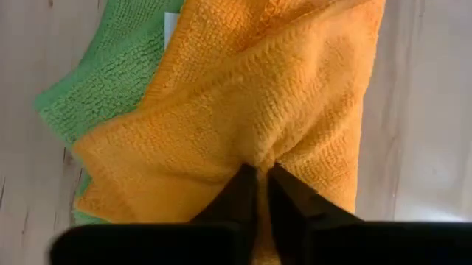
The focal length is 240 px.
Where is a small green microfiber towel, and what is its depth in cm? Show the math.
Pixel: (99, 92)
Endpoints: (89, 47), (144, 88)
Size in pixels = sqrt((144 - 89)^2 + (88 - 47)^2) = 69 px
True size ≈ 3.4 cm
Distance from the camera = focal length * true size / size in pixels = 240 * 3.4 / 69 = 11.8 cm
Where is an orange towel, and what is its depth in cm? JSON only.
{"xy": [251, 101], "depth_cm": 10.2}
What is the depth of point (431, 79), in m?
0.147
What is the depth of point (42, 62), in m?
0.122
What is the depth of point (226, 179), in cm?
11.0
